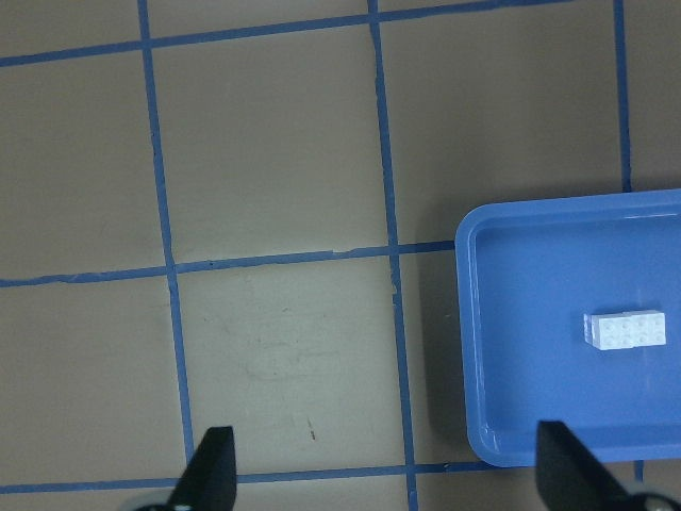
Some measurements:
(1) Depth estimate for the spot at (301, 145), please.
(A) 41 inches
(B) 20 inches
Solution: B
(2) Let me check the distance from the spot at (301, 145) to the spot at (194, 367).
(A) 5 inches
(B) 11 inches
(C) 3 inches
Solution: B
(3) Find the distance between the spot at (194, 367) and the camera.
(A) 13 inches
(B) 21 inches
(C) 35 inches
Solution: B
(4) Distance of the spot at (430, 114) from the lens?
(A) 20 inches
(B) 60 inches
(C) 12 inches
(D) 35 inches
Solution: A
